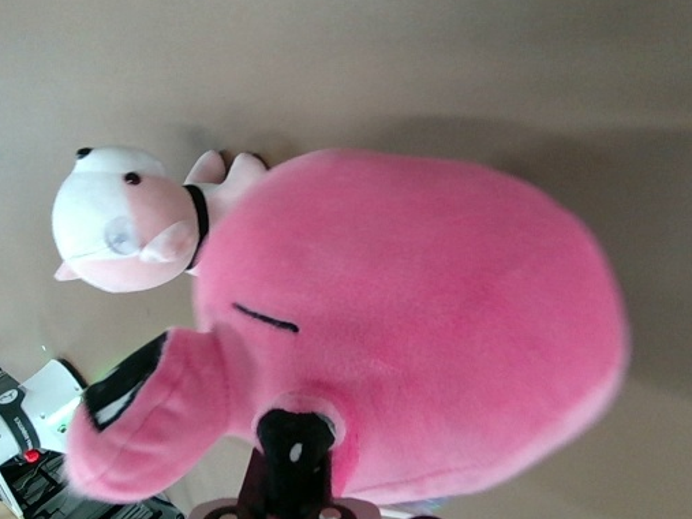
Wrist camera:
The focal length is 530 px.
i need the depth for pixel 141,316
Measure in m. Roughly 0.760 metres.
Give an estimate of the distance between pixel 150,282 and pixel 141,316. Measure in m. About 0.394 metres apart.
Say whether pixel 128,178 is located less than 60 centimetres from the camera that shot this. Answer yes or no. Yes.
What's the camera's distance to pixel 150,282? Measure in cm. The depth is 40.1 centimetres.
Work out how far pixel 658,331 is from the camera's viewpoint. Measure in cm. I'd estimate 32.5 centimetres.
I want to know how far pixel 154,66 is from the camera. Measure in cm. Close to 50.3 centimetres.
